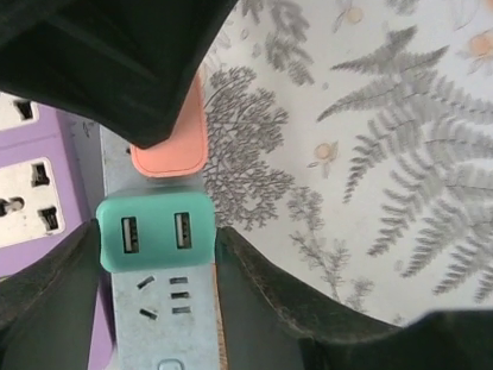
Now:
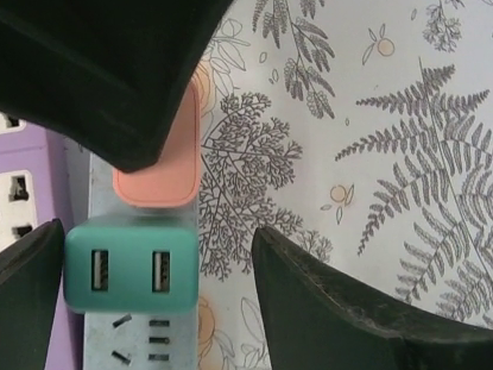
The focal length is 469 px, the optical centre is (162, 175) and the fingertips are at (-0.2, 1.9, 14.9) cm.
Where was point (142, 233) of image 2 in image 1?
[163, 199]
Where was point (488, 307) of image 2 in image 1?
[461, 237]
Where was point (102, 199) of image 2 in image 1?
[116, 176]
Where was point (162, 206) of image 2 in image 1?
[176, 174]
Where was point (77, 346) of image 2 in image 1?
[108, 311]
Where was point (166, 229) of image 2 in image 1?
[183, 193]
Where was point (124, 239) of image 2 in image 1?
[148, 206]
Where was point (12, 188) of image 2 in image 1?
[33, 175]
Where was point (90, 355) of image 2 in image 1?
[121, 314]
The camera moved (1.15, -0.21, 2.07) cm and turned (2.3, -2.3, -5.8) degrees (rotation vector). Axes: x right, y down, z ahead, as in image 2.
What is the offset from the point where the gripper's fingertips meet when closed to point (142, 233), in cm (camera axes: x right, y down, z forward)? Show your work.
Match in image 1: (163, 199)
Lens distortion: small
Corrected for the turn = (163, 199) rotated by (-2.3, 2.3, 5.8) degrees = (178, 219)
Shift in x = 178 - 142 = 36 px
Pixels from centre = 178 - 162 = 16 px
Depth = (focal length · move right - pixels from centre · move ahead) / shift = (469 · 1.15 - 16 · 2.07) / 36 = (539.35 - 33.12) / 36 = 506.23 / 36 = 14.1 cm
Right of the camera = (x - centre x) · depth / focal length = (142 - 162) · 14.1 / 469 = -0.6 cm
Down from the camera = (y - centre y) · depth / focal length = (233 - 175) · 14.1 / 469 = 1.7 cm
Offset = (right, down, depth) - fingertips = (-0.6, 1.7, 14.1) - (-0.2, 1.9, 14.9) = (-0.4, -0.2, -0.8) cm
Would the fingertips close on that exact spot? yes
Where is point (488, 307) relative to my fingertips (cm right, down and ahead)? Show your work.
Match in image 1: (461, 237)
Lens distortion: small
Corrected for the turn = (461, 237) rotated by (-2.3, 2.3, 5.8) degrees = (481, 290)
Shift in y = 290 - 307 = -17 px
Pixels from centre = 290 - 175 = 115 px
Depth = (focal length · move down - pixels from centre · move ahead) / shift = (469 · (-0.21) - 115 · 2.07) / (-17) = (-98.49 - 238.05) / (-17) = -336.54 / (-17) = 19.8 cm
Right of the camera ≈ 14.0 cm
Down from the camera ≈ 5.6 cm
Offset = (right, down, depth) - fingertips = (14.0, 5.6, 19.8) - (-0.2, 1.9, 14.9) = (14.2, 3.7, 4.9) cm
Would the fingertips close on that exact spot? no
